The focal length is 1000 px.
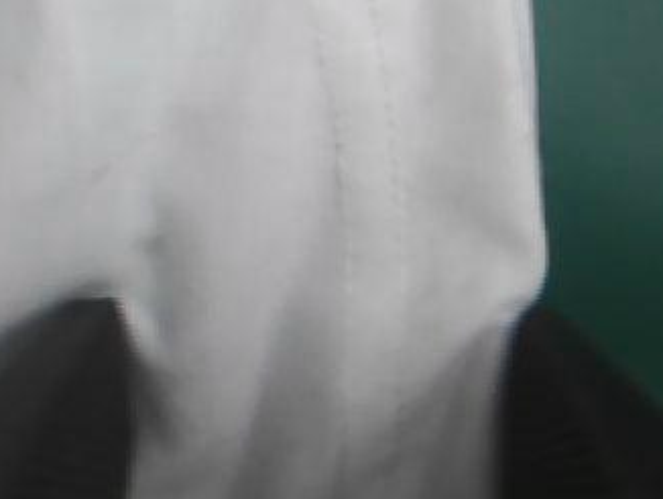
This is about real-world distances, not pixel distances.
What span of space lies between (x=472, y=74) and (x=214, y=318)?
1.64 inches

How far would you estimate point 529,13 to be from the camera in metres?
0.107

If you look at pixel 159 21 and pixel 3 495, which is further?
pixel 159 21

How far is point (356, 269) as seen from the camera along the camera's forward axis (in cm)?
11.9

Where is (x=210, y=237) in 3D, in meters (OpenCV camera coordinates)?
(-0.014, -0.001, 0.117)

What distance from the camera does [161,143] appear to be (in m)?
0.113

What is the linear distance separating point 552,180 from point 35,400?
5.9cm

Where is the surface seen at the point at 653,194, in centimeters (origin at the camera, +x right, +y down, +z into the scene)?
(3.6, -0.6, 11.4)

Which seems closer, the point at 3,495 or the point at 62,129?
the point at 3,495

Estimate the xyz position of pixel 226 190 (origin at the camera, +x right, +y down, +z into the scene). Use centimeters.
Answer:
(-1.2, -0.7, 11.5)

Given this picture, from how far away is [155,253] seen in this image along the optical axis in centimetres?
11.8

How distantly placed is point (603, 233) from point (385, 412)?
0.034 meters

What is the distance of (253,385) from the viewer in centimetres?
12.5

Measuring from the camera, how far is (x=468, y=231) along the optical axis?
117 millimetres

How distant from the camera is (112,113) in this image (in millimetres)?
111

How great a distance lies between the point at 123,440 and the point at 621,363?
0.191ft

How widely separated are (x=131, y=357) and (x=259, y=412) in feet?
0.058

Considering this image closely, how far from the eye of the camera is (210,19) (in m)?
0.107

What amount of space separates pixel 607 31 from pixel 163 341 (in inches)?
2.43

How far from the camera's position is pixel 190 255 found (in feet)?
0.386
